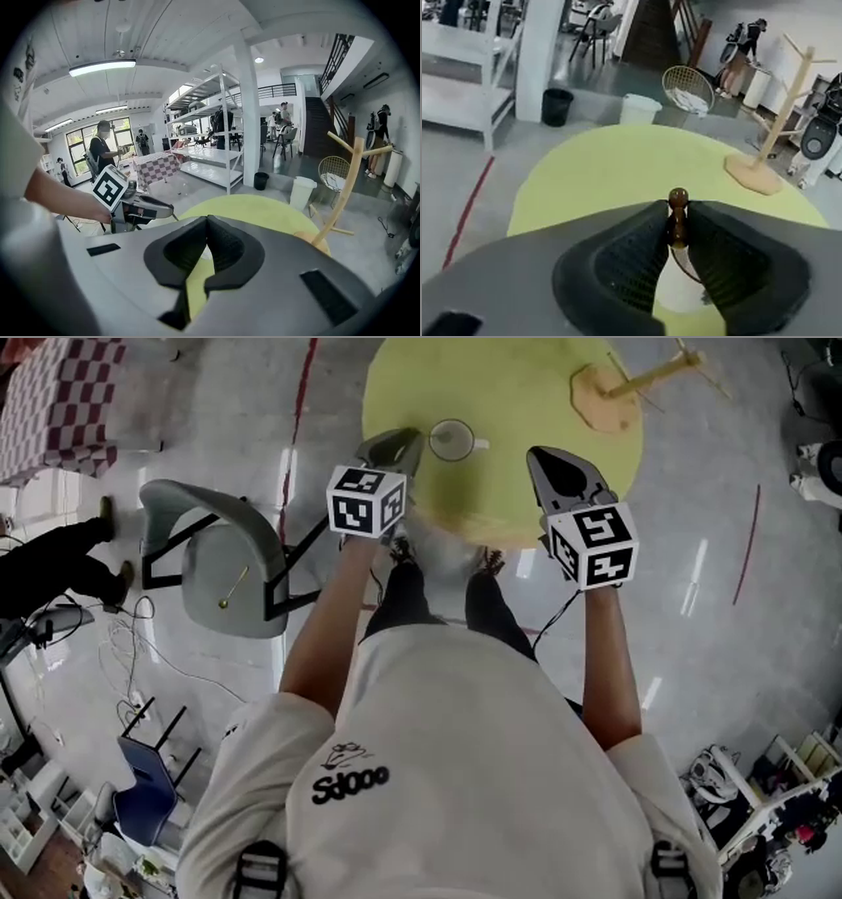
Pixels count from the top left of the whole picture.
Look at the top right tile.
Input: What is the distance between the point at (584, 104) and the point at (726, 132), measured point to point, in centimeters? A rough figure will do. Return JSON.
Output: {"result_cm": 168}
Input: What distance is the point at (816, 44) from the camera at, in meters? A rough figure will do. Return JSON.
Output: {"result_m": 1.78}
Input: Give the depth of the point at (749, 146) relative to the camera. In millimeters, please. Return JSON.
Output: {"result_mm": 2291}
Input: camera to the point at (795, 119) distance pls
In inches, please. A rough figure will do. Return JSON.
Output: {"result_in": 87}
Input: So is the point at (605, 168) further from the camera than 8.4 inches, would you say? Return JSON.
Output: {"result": true}
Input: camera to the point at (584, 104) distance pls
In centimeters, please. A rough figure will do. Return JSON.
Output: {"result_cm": 170}
